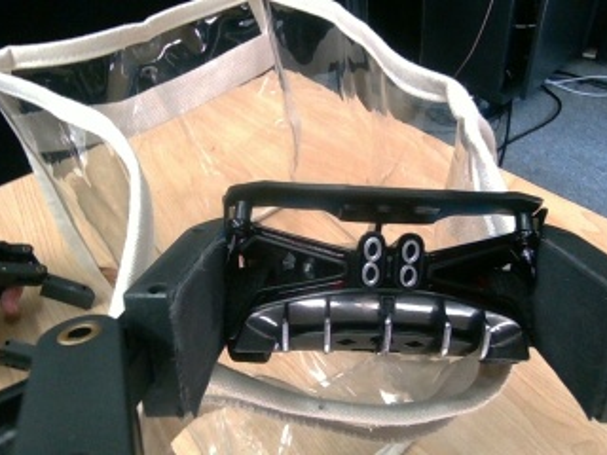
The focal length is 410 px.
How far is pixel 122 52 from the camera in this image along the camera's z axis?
245 mm

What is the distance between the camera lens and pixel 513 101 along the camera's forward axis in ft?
5.50

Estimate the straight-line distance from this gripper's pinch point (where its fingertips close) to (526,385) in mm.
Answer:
216

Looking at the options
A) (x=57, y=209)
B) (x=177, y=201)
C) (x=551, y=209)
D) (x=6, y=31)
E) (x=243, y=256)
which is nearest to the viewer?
(x=243, y=256)

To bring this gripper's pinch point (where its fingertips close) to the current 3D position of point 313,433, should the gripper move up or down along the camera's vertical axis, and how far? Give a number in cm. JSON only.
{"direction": "down", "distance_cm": 12.4}

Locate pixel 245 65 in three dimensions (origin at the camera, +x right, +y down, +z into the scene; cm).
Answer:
(-4.5, -12.7, 32.5)

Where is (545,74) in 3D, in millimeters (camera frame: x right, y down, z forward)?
(936, -592, 1524)

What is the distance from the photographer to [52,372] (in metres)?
0.06

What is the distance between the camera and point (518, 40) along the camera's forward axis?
138.9 cm

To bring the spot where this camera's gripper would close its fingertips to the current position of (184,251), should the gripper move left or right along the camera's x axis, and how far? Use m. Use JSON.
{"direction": "left", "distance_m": 0.040}

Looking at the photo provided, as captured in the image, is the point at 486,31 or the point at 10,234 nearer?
the point at 10,234

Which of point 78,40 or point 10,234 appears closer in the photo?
point 78,40

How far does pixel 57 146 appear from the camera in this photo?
260mm

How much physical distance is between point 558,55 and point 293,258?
1.89m

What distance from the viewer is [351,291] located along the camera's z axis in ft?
0.28

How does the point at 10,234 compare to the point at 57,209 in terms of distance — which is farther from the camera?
the point at 10,234

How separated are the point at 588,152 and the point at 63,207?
5.293ft

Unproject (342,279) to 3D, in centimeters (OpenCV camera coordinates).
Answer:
(0.8, 1.1, 8.9)

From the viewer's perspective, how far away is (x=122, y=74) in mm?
257

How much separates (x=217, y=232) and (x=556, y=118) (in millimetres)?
1827

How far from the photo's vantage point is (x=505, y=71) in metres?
1.40

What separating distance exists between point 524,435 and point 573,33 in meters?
1.85

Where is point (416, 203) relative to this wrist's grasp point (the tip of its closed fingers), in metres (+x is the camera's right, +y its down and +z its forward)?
(0.008, -0.012, -0.023)

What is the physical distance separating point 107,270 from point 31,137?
11.5cm

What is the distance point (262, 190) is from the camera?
0.09 meters

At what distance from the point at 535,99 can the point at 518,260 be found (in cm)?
191.0

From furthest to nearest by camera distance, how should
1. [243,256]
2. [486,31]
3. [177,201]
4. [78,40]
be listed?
[486,31], [177,201], [78,40], [243,256]
